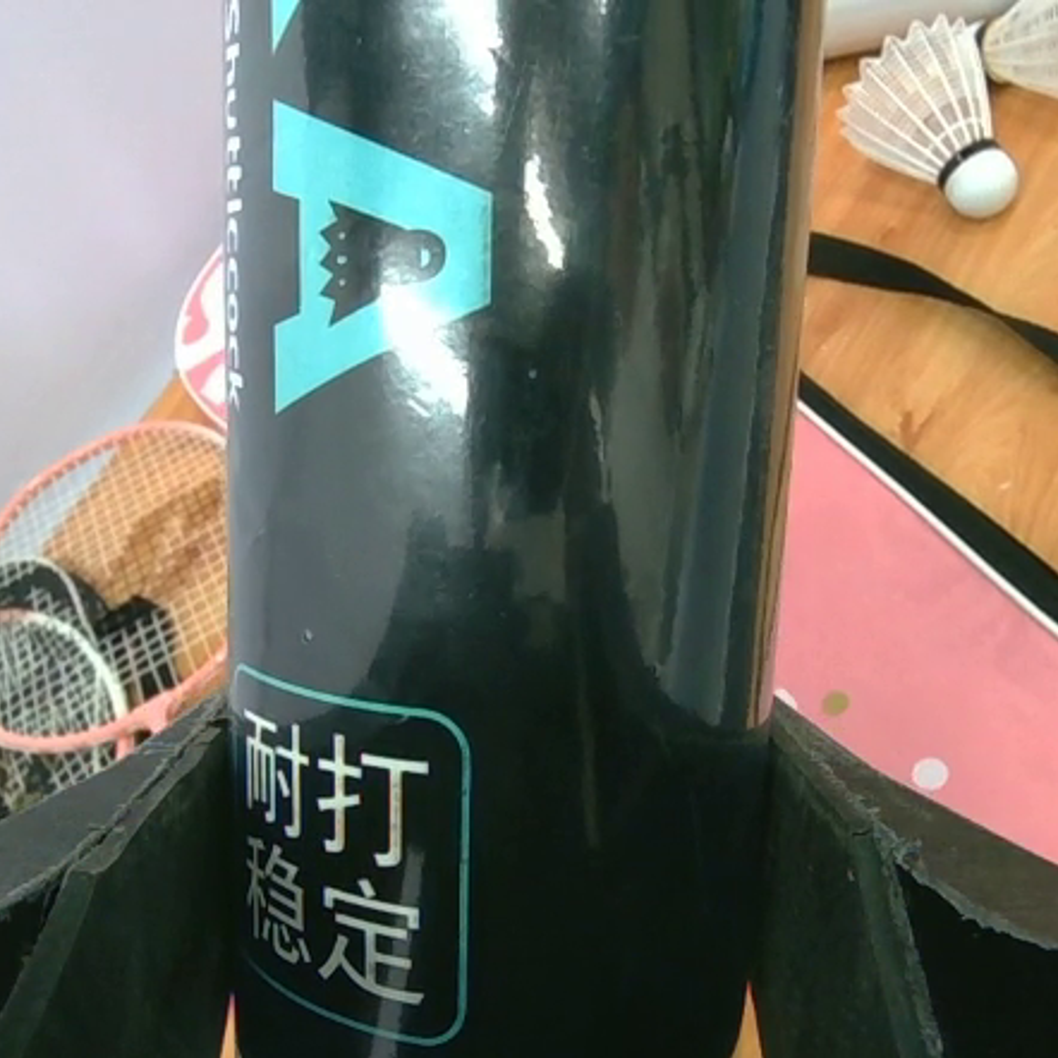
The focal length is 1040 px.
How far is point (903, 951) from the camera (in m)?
0.081
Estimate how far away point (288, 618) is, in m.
0.098
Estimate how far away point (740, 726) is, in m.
0.104
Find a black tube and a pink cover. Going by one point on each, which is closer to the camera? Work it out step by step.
Black tube: at (520, 168), depth ≈ 8.4 cm
Pink cover: at (941, 680), depth ≈ 32.3 cm
Comparison: 8.4 < 32.3
Closer: black tube
